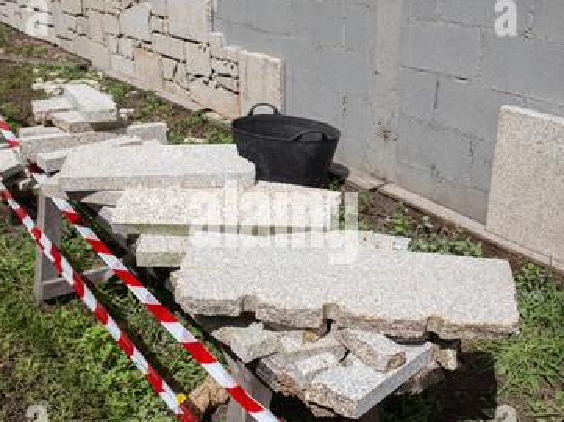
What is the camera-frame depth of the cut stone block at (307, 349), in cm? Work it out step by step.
Edge pixels: (278, 349), (344, 346)
Physical size across the line of sight ≈ 23.9 cm
Size in pixels = √((344 - 278)² + (349 - 346)²) = 66 px
Focal length ≈ 630 px
Depth = focal length · physical size / size in pixels = 630 · 23.9 / 66 = 228.1 cm
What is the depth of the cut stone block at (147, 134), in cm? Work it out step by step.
Edge pixels: (125, 132), (168, 132)
Physical size across the line of sight ≈ 29.9 cm
Size in pixels = 168 - 125 = 43 px
Depth = focal length · physical size / size in pixels = 630 · 29.9 / 43 = 438.1 cm
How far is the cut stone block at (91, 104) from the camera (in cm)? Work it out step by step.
Edge pixels: (70, 83), (112, 124)
Physical size across the line of sight ≈ 40.8 cm
Size in pixels = √((112 - 70)² + (124 - 83)²) = 59 px
Depth = focal length · physical size / size in pixels = 630 · 40.8 / 59 = 435.7 cm
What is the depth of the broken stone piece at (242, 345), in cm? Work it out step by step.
Edge pixels: (217, 340), (281, 333)
Physical size across the line of sight ≈ 23.3 cm
Size in pixels = √((281 - 217)² + (340 - 333)²) = 64 px
Depth = focal length · physical size / size in pixels = 630 · 23.3 / 64 = 229.4 cm
